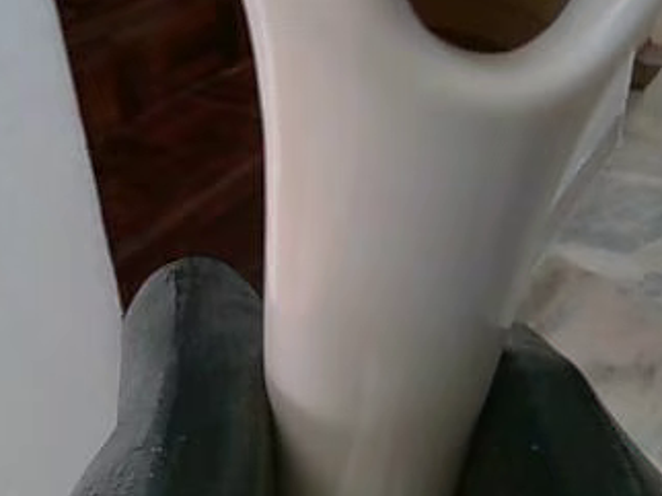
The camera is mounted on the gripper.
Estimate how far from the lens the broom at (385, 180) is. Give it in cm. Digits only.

5.8

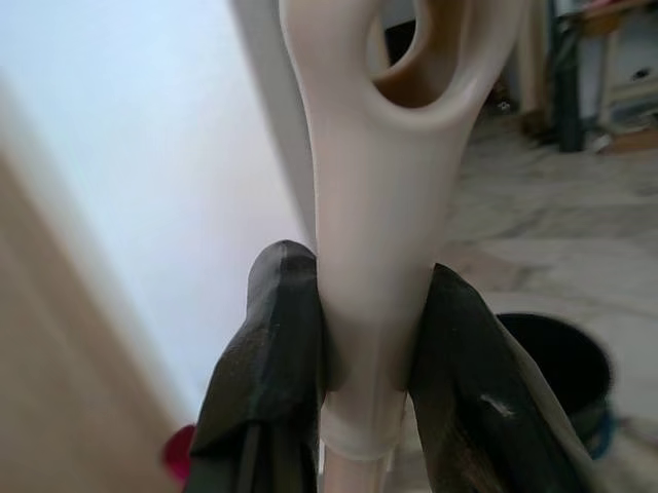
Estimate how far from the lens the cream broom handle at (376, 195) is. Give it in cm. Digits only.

6.1

